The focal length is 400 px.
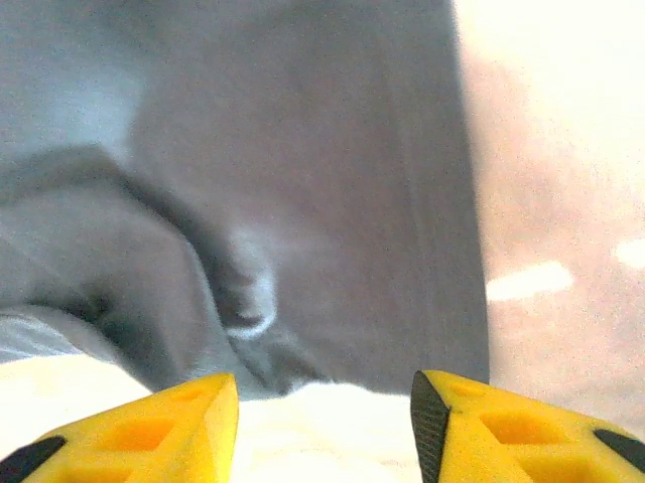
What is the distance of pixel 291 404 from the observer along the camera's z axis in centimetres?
19.1

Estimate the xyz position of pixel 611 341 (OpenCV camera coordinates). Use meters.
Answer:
(0.099, 0.033, 0.132)

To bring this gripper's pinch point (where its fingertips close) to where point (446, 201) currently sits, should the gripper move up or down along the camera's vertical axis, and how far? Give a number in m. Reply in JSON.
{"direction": "up", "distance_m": 0.049}

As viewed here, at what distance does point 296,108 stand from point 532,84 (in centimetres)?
7.7

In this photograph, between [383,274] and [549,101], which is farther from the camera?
[383,274]

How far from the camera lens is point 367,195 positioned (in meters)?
0.145

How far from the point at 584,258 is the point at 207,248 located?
0.146m

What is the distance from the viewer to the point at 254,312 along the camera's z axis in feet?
0.593

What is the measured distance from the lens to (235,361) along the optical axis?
19.2 cm

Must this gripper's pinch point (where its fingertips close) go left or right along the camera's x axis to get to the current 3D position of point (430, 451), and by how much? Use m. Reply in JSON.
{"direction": "right", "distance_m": 0.021}

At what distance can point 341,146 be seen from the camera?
143 millimetres

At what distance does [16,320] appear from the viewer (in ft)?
0.779

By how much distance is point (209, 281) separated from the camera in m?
0.184

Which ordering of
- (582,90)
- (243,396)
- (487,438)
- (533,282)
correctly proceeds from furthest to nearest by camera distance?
(243,396) → (533,282) → (582,90) → (487,438)

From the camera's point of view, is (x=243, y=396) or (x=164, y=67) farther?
(x=243, y=396)

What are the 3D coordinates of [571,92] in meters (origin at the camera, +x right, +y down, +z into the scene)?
(0.074, -0.044, 0.115)

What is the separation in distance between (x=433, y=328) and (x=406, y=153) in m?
0.068

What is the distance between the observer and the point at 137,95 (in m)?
0.166

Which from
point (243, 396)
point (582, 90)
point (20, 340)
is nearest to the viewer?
point (582, 90)

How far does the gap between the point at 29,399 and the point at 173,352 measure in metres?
0.164

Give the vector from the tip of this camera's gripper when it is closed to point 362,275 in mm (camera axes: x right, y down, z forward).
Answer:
(16, -22, 63)

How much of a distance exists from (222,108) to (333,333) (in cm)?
10.3

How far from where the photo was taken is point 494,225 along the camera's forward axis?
0.439 feet

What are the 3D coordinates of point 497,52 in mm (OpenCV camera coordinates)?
(54, -57, 118)

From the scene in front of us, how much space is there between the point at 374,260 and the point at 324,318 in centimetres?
3.6

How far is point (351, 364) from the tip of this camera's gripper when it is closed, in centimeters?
8.1

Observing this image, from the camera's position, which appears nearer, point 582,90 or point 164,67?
point 582,90
